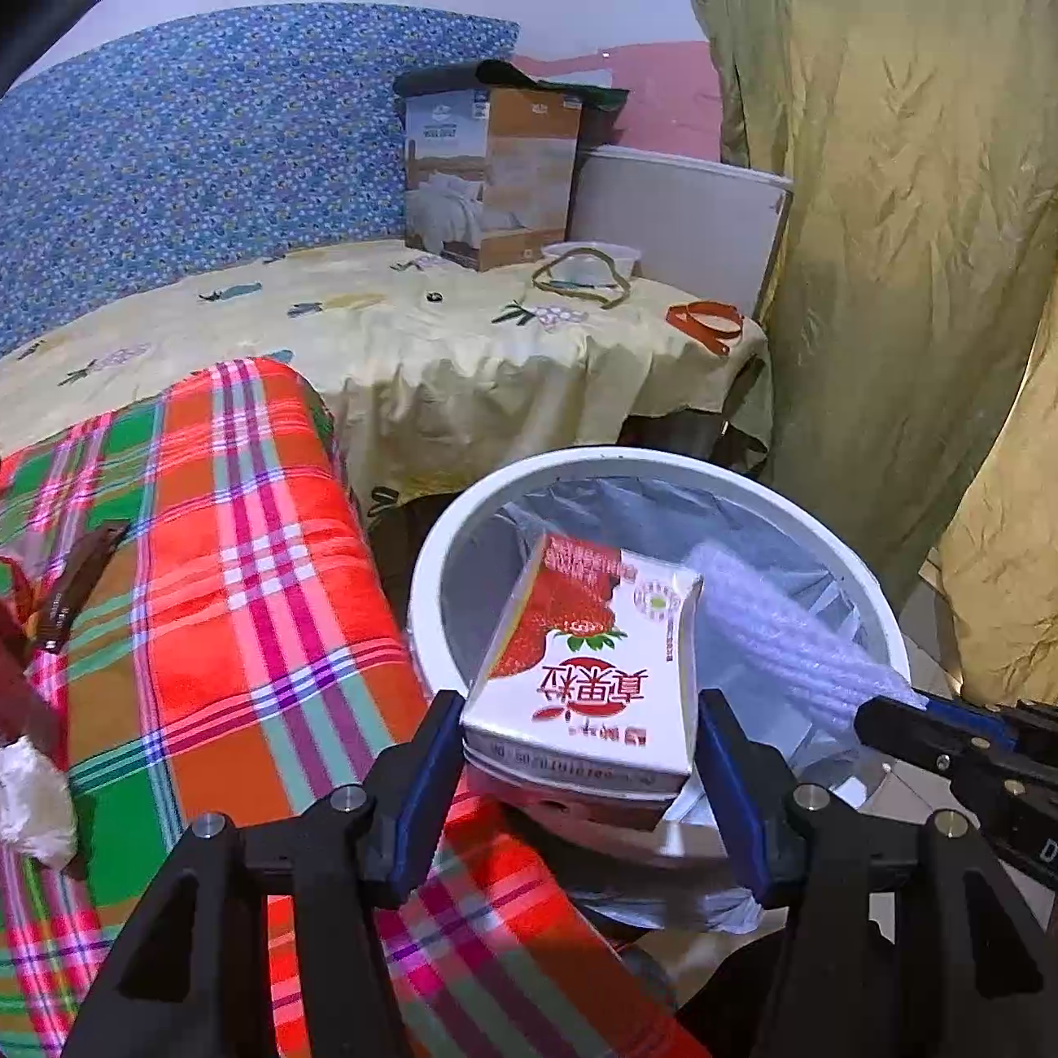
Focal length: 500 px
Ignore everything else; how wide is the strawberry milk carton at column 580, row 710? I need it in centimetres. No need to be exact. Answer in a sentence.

The strawberry milk carton at column 580, row 710 is approximately 5 centimetres in width.

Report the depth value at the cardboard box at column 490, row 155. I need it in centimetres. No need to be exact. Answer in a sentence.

The cardboard box at column 490, row 155 is at a depth of 83 centimetres.

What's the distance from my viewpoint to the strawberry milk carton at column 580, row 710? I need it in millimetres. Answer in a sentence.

In this image, the depth of the strawberry milk carton at column 580, row 710 is roughly 104 millimetres.

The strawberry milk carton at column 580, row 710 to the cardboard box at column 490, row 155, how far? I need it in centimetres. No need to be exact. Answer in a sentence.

The distance from the strawberry milk carton at column 580, row 710 to the cardboard box at column 490, row 155 is 123 centimetres.

